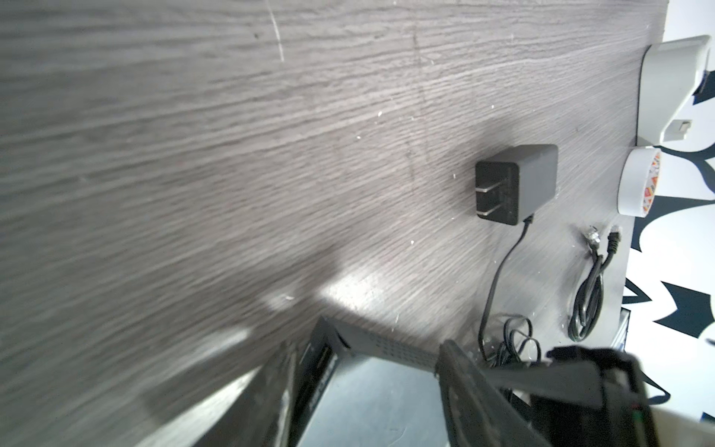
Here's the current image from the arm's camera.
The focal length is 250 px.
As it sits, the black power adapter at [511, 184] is 2.4 centimetres tall.
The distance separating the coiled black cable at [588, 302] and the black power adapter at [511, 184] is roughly 31.3 centimetres.
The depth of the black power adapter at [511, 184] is 14.2 centimetres.
